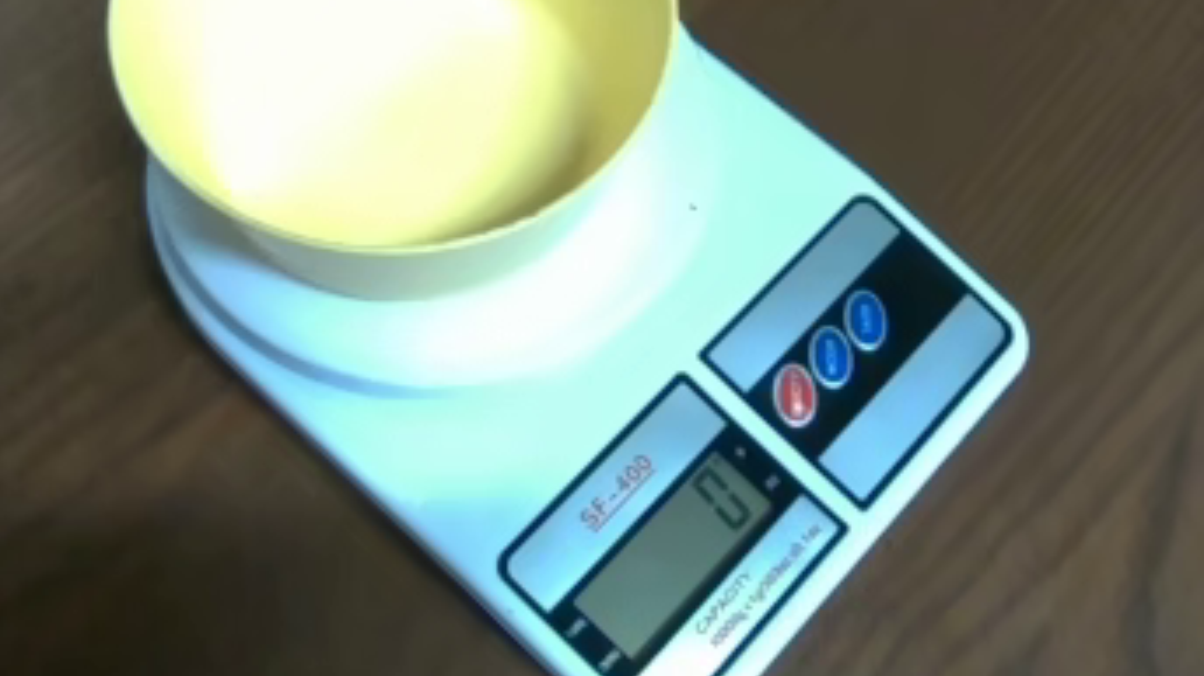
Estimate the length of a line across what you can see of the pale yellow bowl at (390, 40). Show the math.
Real span ≈ 12.0 cm
Opposite edges: (110, 40), (673, 40)
Span in the image = 673 − 110 = 563 px
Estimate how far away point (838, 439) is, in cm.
28.1
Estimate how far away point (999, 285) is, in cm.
31.8
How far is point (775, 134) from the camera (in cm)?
30.5
